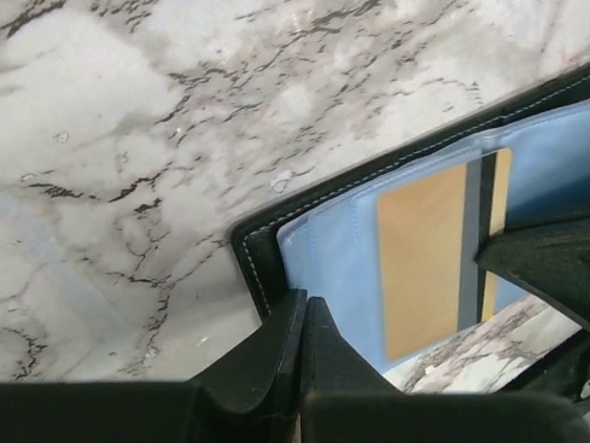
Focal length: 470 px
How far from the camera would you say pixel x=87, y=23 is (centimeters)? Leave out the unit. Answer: 10.0
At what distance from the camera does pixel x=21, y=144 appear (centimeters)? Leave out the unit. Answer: 10.5
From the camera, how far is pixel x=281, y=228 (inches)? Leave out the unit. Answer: 5.5
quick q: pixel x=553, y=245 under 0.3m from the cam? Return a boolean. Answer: true
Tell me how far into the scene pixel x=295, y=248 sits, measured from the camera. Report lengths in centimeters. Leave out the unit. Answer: 14.3
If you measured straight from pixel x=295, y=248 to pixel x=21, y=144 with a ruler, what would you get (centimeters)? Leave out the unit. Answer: 7.4
